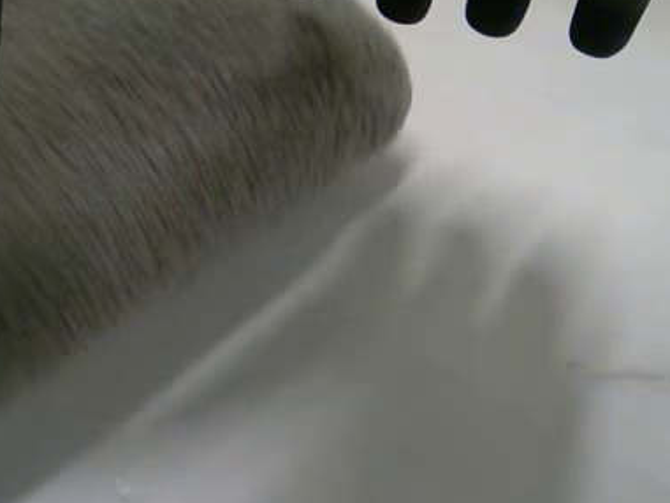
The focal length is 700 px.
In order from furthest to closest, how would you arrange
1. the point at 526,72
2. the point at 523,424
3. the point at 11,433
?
the point at 526,72, the point at 523,424, the point at 11,433

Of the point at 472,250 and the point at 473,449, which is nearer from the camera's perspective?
the point at 473,449

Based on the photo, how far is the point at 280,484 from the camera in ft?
0.454

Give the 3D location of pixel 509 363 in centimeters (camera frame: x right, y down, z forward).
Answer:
(4.4, 2.9, 18.0)

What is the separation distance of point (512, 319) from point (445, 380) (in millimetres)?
35

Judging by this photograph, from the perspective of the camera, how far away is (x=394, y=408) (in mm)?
160

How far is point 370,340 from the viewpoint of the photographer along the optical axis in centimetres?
17.8

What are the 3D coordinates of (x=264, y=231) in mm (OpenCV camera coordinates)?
(-21, -6, 205)

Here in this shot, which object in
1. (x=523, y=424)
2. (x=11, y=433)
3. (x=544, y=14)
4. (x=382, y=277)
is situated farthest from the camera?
(x=544, y=14)

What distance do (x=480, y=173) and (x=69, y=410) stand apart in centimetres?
17.4

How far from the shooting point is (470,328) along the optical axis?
18.9 centimetres

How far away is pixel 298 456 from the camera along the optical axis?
14.5 centimetres

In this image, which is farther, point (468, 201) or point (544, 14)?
point (544, 14)

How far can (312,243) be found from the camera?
0.688 ft

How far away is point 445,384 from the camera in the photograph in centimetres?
17.0

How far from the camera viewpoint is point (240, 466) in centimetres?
14.0

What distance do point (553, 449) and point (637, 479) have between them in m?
0.018

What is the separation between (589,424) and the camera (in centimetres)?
16.6

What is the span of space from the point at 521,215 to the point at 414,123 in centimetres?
7.0

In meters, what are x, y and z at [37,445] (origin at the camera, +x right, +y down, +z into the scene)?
(-0.060, 0.040, 0.136)

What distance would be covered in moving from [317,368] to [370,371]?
0.013 metres

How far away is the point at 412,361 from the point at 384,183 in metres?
0.087

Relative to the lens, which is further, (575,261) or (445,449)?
(575,261)
